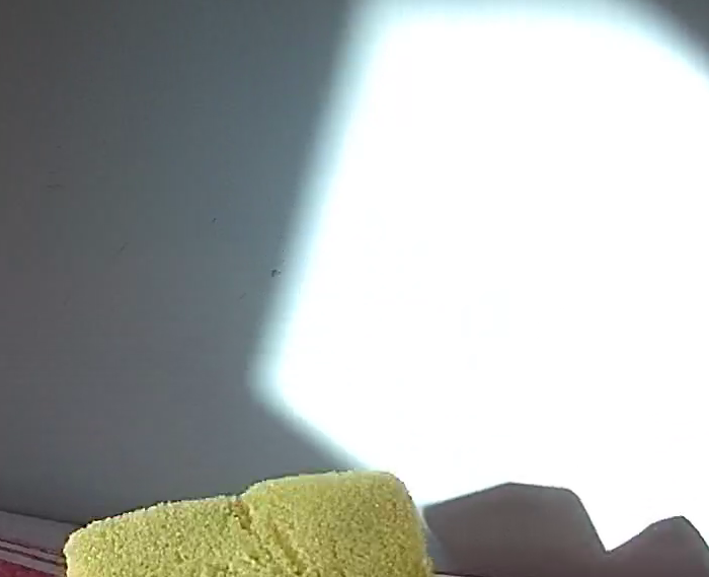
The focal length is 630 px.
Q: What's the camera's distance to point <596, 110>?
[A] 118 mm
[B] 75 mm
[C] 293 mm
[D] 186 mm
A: [C] 293 mm
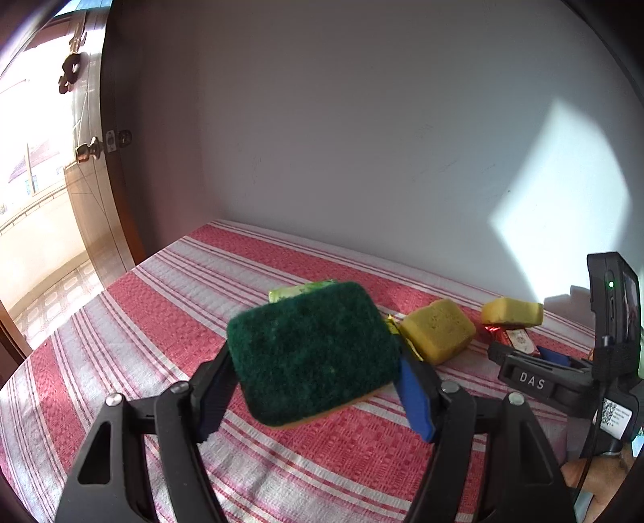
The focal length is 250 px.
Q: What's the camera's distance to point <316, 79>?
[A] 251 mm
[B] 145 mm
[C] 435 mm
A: [A] 251 mm
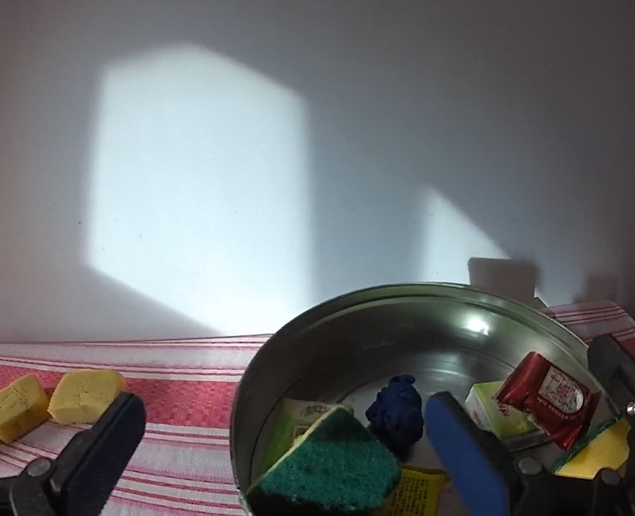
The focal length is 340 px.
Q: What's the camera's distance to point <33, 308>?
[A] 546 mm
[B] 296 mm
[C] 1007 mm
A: [B] 296 mm
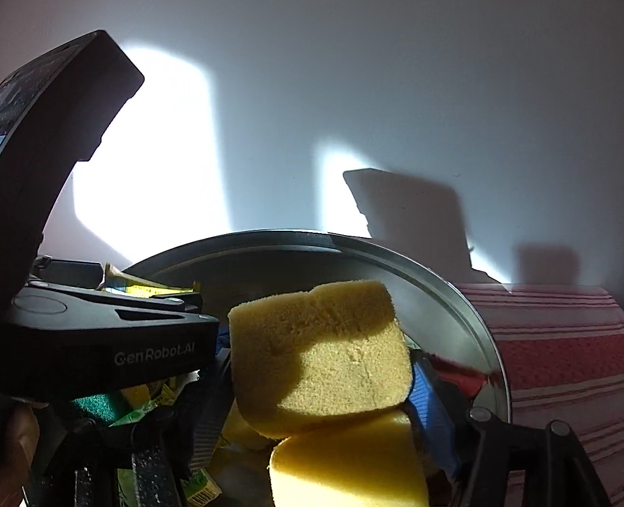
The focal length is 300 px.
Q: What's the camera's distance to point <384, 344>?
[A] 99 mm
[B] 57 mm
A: [A] 99 mm
